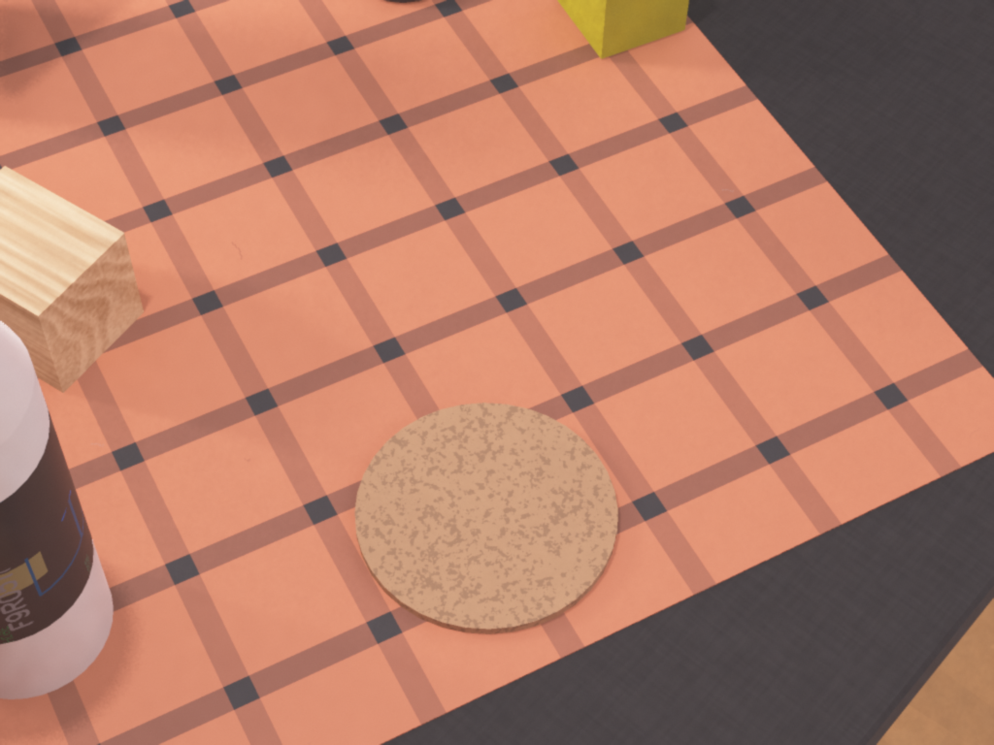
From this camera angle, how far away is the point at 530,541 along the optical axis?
62.4 cm

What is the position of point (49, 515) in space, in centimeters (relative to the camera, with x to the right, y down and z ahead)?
(-13.4, 4.3, 52.7)

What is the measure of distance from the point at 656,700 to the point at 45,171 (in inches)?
13.31

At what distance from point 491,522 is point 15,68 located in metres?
0.309

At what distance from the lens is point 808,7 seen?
793 millimetres

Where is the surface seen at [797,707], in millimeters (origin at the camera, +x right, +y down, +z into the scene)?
(102, 113, 593)

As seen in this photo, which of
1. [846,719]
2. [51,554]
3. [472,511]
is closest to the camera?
[51,554]

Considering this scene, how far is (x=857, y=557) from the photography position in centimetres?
62.7

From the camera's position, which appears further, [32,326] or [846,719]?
[32,326]

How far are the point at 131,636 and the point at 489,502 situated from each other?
13.4 centimetres

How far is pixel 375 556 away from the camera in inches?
24.38

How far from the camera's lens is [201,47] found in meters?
0.772

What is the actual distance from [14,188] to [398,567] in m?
0.206

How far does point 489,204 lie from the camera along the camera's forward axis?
28.39 inches

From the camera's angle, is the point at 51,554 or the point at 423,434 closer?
the point at 51,554

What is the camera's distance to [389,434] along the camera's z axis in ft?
2.147

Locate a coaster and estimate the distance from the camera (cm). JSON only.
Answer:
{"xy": [486, 518], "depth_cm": 62.9}

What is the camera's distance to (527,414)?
65.6 centimetres
